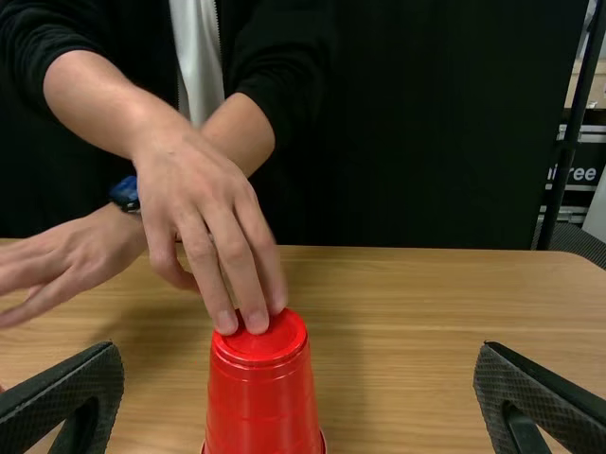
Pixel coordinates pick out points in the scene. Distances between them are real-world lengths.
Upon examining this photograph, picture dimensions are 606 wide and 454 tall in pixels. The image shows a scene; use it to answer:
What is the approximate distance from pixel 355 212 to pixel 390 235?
0.388ft

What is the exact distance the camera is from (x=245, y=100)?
0.41 metres

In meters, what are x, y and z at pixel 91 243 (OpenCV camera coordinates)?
(-0.180, 0.013, 0.320)

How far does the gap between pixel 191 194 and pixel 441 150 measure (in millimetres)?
736

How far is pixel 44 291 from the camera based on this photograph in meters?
0.29

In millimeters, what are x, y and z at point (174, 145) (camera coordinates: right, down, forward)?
(-89, -61, 266)

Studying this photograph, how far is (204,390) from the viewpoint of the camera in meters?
0.34

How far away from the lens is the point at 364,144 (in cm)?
81.8

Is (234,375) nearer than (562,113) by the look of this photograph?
Yes

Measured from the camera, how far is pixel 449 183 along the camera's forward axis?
873mm

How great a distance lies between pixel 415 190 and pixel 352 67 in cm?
31.8

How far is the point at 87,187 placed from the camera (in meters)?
0.73

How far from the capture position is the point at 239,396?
8.46 inches

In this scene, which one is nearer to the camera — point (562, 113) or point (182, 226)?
point (182, 226)

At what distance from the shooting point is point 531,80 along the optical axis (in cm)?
78.9

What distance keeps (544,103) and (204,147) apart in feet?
2.80

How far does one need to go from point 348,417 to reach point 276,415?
0.12 meters

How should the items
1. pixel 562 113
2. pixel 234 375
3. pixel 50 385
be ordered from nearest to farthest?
pixel 50 385 < pixel 234 375 < pixel 562 113

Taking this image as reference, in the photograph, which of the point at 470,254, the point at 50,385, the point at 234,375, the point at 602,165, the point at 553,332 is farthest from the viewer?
the point at 602,165

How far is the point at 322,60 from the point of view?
1.543 feet

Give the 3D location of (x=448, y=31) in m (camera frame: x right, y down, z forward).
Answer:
(0.309, -0.403, 0.743)

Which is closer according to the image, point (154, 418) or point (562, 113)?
point (154, 418)

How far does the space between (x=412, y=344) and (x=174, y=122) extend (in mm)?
327
